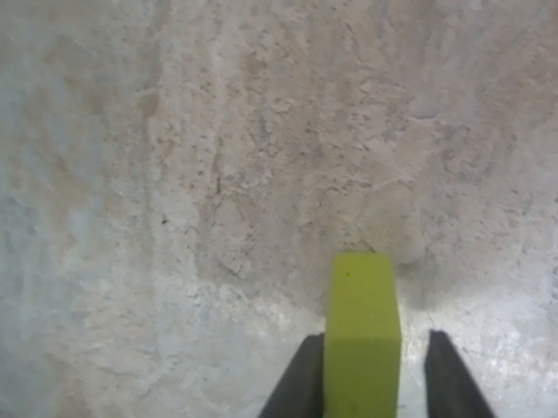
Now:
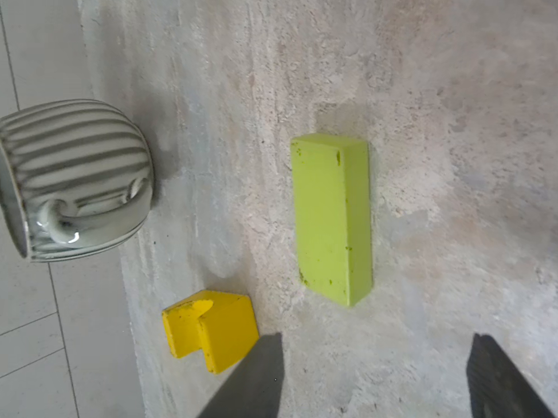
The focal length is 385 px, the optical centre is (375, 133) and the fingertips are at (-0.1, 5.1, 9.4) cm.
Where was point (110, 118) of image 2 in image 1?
out of view
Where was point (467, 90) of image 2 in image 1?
out of view
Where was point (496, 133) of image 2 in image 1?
out of view
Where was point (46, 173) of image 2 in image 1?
out of view
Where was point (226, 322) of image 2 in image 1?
out of view
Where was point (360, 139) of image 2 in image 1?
[406, 241]
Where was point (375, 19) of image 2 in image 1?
[482, 78]
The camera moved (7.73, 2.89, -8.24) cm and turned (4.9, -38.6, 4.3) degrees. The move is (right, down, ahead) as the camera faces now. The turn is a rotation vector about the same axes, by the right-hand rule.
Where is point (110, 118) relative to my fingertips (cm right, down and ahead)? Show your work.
Match in image 1: out of view, so can't triangulate
Depth by eye ≈ 25.8 cm
Right of the camera = (x − centre x) × depth / focal length = (110 − 375) × 25.8 / 385 = -17.8 cm
Down from the camera = (y − centre y) × depth / focal length = (118 − 133) × 25.8 / 385 = -1.0 cm
Offset = (right, down, depth) − fingertips = (-17.8, -1.0, 25.8) − (-0.1, 5.1, 9.4) = (-17.7, -6.1, 16.4) cm
Between the fingers? no
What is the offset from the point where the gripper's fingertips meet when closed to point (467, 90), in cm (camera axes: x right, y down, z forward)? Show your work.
Match in image 1: out of view, so can't triangulate
Depth by eye ≈ 12.2 cm
Right of the camera = (x − centre x) × depth / focal length = (467 − 375) × 12.2 / 385 = 2.9 cm
Down from the camera = (y − centre y) × depth / focal length = (90 − 133) × 12.2 / 385 = -1.4 cm
Offset = (right, down, depth) − fingertips = (2.9, -1.4, 12.2) − (-0.1, 5.1, 9.4) = (3.0, -6.5, 2.8) cm
Between the fingers? no
